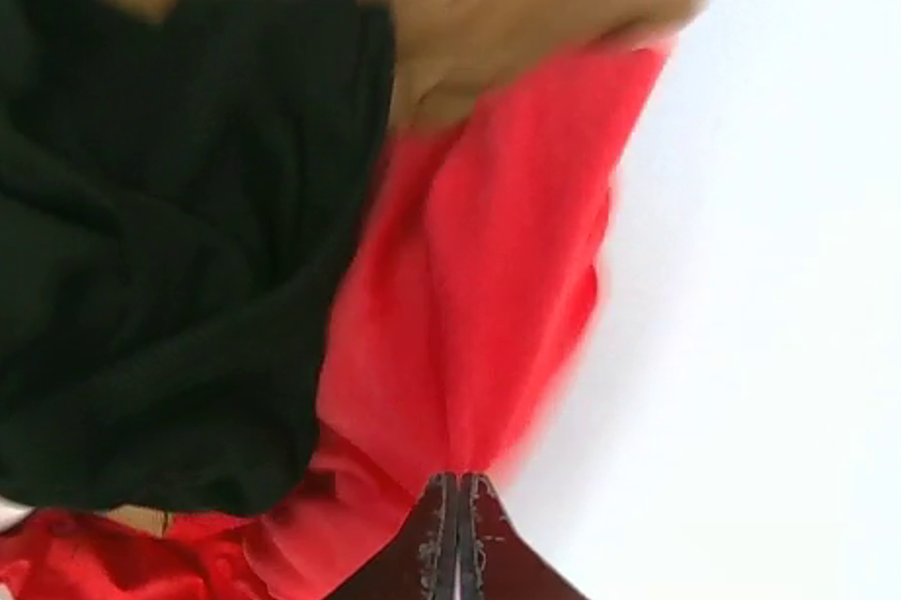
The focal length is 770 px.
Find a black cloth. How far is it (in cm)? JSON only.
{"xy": [102, 207], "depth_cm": 20.2}
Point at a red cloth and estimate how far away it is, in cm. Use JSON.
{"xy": [470, 289], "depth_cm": 20.6}
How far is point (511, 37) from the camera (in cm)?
27.5
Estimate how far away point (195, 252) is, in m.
0.213
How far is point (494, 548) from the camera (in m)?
0.104
